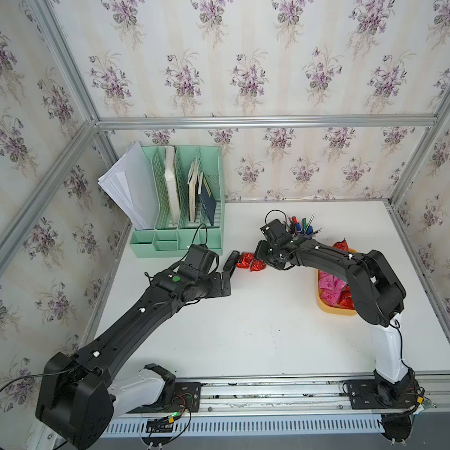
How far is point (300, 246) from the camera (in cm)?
71.1
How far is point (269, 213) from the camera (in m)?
0.808
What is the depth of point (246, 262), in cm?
99.7
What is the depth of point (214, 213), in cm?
118.8
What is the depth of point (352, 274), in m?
0.541
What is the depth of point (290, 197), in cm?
127.1
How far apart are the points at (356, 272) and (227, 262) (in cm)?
53.5
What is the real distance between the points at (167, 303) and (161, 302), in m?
0.012
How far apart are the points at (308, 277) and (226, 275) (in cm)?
37.9
